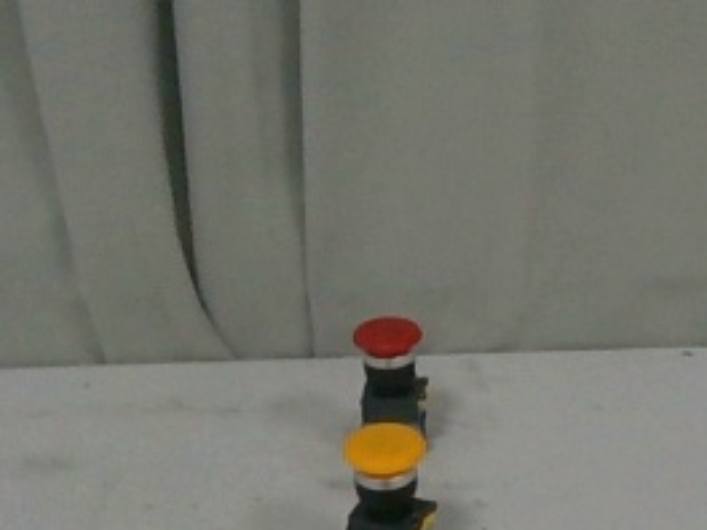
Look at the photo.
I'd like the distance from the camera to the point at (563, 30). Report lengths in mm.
597 mm
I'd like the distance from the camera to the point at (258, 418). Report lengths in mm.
653 mm
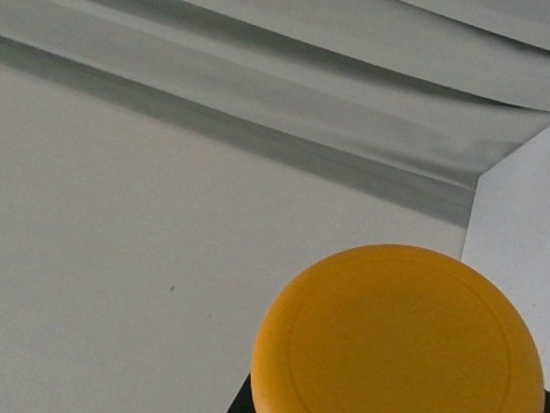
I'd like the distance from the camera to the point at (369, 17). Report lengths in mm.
567 mm
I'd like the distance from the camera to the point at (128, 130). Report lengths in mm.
885 mm
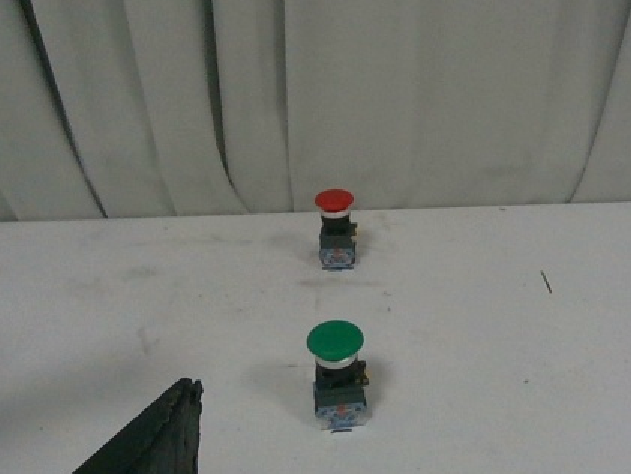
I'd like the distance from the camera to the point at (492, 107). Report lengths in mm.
617 mm
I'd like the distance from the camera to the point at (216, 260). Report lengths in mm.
642 mm
